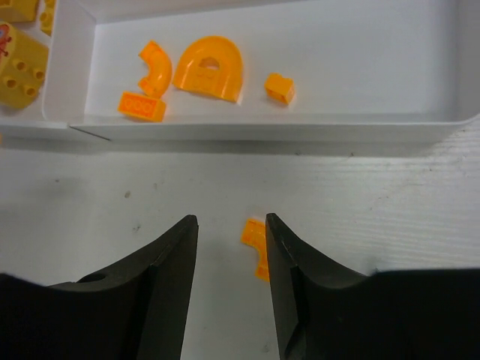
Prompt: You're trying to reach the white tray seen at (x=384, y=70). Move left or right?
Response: right

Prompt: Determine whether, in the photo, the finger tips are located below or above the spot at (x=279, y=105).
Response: below

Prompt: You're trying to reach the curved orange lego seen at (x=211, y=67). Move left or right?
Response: left

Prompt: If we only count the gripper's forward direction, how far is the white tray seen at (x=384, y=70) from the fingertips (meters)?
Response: 0.085m

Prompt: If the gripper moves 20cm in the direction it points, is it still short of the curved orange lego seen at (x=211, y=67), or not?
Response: no

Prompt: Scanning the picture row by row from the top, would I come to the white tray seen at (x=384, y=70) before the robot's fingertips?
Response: yes

